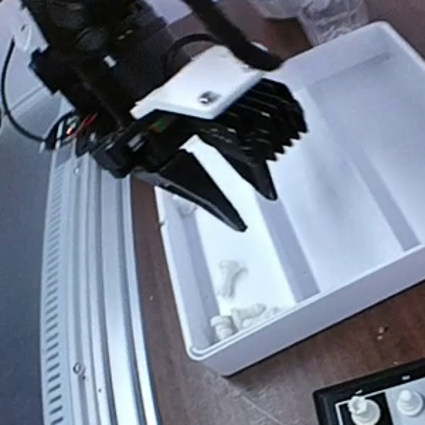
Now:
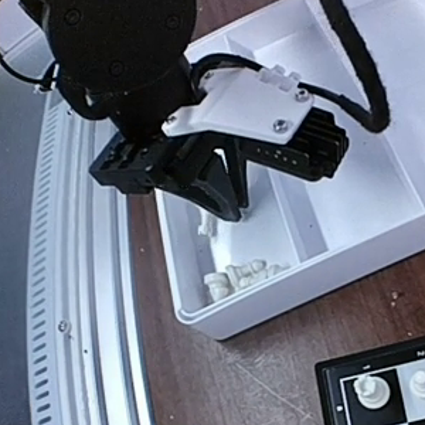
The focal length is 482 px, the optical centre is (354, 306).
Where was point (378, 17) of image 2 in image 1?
[357, 82]
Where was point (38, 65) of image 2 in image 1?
[44, 124]
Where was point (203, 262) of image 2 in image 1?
[208, 308]
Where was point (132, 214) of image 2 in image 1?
[140, 265]
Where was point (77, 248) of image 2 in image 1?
[88, 297]
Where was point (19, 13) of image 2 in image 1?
[21, 73]
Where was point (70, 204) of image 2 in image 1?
[80, 256]
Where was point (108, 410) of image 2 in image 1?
out of view
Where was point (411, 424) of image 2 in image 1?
out of view
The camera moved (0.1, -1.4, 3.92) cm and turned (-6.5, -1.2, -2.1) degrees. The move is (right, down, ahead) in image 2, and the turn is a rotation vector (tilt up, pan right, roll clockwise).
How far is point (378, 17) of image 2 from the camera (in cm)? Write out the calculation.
Match in image 1: (357, 82)
Lens distortion: too large to triangulate
Depth ≈ 38.7 cm
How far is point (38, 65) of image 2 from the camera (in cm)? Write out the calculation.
Match in image 1: (44, 124)
Lens distortion: too large to triangulate
Depth ≈ 53.8 cm
